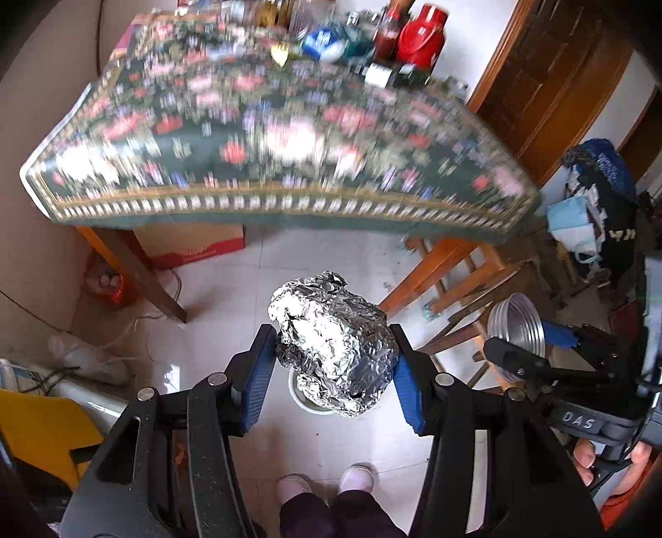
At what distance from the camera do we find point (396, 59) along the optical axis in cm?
44.9

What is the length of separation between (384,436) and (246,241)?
0.890m

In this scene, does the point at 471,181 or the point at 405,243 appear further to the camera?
the point at 405,243

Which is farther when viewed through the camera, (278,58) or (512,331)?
(278,58)

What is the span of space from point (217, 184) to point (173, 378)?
29.36 inches

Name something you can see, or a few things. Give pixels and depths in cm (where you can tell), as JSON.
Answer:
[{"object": "cardboard box", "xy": [194, 244], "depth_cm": 78.7}, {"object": "floral cloth", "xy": [281, 145], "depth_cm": 20.1}, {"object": "red jug", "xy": [421, 35]}, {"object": "small white round container", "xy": [308, 404]}]

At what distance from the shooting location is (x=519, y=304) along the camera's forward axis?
0.172m

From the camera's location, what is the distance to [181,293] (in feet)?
2.658

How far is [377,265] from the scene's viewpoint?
3.403 feet

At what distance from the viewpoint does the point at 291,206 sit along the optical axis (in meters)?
0.267

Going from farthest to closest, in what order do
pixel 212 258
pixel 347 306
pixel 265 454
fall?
pixel 212 258, pixel 265 454, pixel 347 306

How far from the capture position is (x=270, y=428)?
0.661 meters

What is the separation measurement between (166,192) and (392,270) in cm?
92.5

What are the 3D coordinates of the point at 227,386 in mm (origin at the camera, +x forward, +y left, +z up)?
(70, 33, -38)

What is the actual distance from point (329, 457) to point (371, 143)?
0.840 meters

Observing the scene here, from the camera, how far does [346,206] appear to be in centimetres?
27.2

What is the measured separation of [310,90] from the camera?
25.9 centimetres

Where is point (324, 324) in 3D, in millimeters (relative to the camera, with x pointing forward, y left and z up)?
(89, 2, -20)
